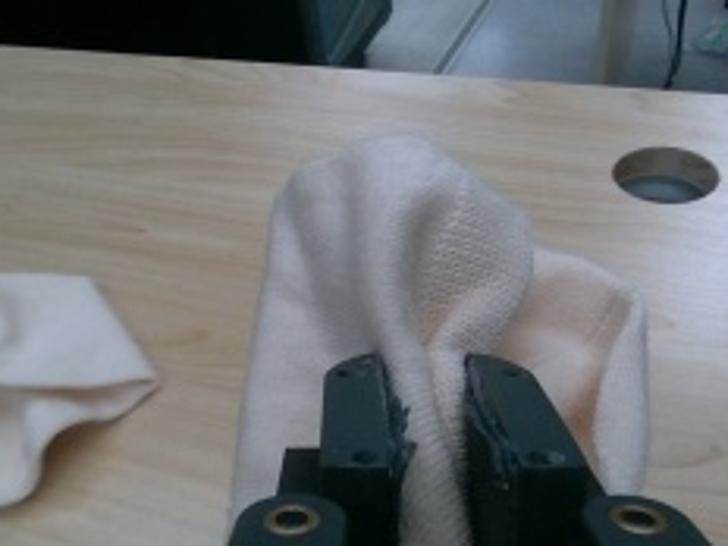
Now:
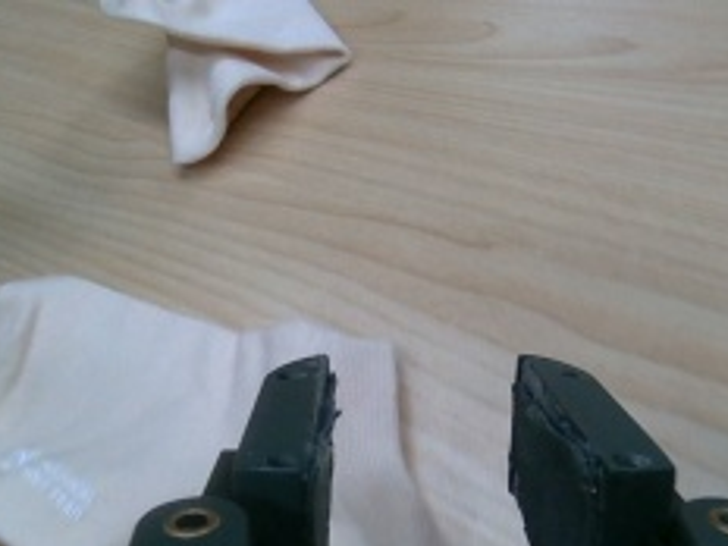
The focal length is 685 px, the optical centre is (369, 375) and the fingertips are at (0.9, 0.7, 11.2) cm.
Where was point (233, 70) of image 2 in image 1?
[47, 415]
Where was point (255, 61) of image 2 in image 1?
[68, 398]
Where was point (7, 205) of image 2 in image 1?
out of view
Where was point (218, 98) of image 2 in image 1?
[33, 443]
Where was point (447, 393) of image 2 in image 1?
out of view
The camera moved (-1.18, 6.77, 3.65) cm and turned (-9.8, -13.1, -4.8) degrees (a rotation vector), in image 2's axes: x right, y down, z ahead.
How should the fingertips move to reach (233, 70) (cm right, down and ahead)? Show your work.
Same point in image 1: (47, 415)
Lens distortion: small
With the camera's turn undone = (47, 415) rotated by (9.8, 13.1, 4.8) degrees = (224, 279)
Shift in y = 279 − 70 = 209 px
Pixels from centre = 279 − 375 = -96 px
Depth = (focal length × move down − pixels from centre × move ahead) ÷ shift = (685 × 6.77 − (-96) × 3.65) ÷ 209 = (4637.45 − (-350.4)) ÷ 209 = 4987.85 ÷ 209 = 23.9 cm
Right of the camera ≈ -4.8 cm
Down from the camera ≈ -10.8 cm
From the fingertips = (right, down, depth) − fingertips = (-4.8, -10.8, 23.9) − (0.9, 0.7, 11.2) = (-5.7, -11.5, 12.7) cm
Is that point where the fingertips would close? no
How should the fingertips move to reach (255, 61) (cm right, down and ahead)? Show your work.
Same point in image 1: (68, 398)
Lens distortion: small
With the camera's turn undone = (68, 398) rotated by (9.8, 13.1, 4.8) degrees = (242, 265)
Shift in y = 265 − 61 = 204 px
Pixels from centre = 265 − 375 = -110 px
Depth = (focal length × move down − pixels from centre × move ahead) ÷ shift = (685 × 6.77 − (-110) × 3.65) ÷ 204 = (4637.45 − (-401.5)) ÷ 204 = 5038.95 ÷ 204 = 24.7 cm
Right of the camera = (x − centre x) × depth ÷ focal length = (255 − 369) × 24.7 ÷ 685 = -4.1 cm
Down from the camera = (y − centre y) × depth ÷ focal length = (61 − 375) × 24.7 ÷ 685 = -11.3 cm
From the fingertips = (right, down, depth) − fingertips = (-4.1, -11.3, 24.7) − (0.9, 0.7, 11.2) = (-5.0, -12.0, 13.5) cm
Is that point where the fingertips would close? no
